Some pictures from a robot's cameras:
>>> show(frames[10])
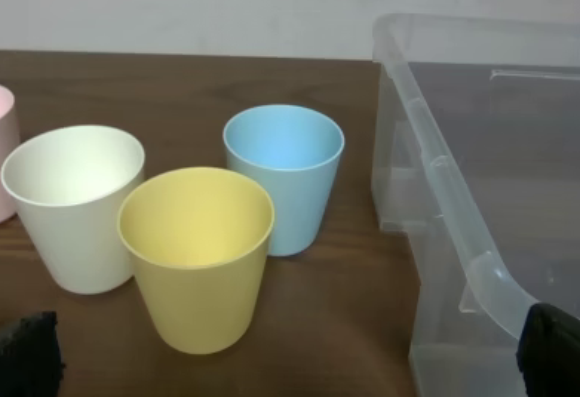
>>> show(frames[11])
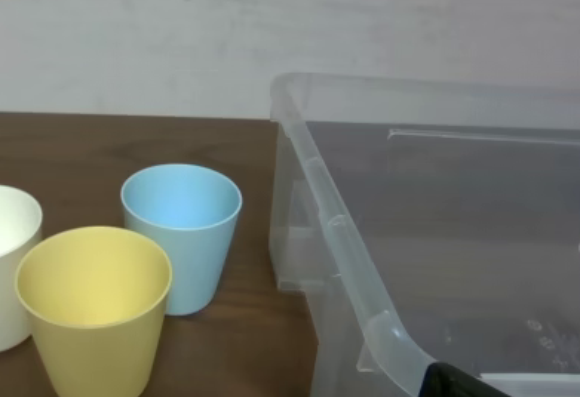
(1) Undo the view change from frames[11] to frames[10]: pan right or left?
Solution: right
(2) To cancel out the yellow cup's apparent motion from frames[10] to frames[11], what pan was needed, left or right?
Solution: left
